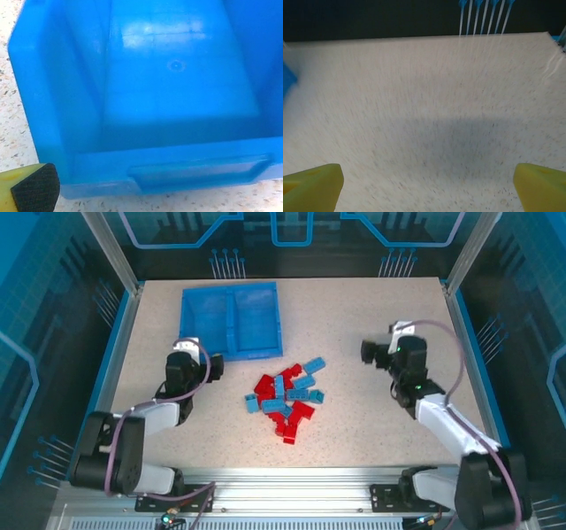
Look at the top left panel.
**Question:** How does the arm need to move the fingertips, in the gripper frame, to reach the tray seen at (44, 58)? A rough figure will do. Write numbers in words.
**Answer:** Left by six centimetres, up by three centimetres and forward by three centimetres.

